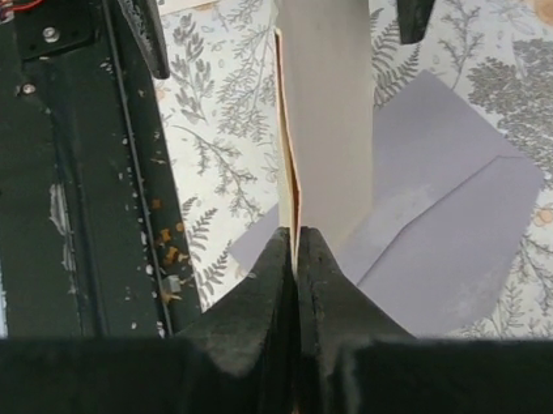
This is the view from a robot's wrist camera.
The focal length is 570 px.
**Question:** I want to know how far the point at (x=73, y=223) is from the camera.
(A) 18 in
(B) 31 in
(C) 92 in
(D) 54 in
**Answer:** A

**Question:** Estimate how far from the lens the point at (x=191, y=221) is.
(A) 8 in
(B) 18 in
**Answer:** B

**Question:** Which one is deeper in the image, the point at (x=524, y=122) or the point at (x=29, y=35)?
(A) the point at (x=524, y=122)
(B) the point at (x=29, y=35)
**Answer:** B

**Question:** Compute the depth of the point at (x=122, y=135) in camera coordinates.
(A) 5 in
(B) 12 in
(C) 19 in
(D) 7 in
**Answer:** C

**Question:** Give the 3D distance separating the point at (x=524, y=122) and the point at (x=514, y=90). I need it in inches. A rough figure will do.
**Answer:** 1 in.

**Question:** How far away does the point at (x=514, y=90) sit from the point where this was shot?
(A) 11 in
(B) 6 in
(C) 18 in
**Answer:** C

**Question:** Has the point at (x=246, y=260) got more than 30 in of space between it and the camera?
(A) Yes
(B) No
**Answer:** B

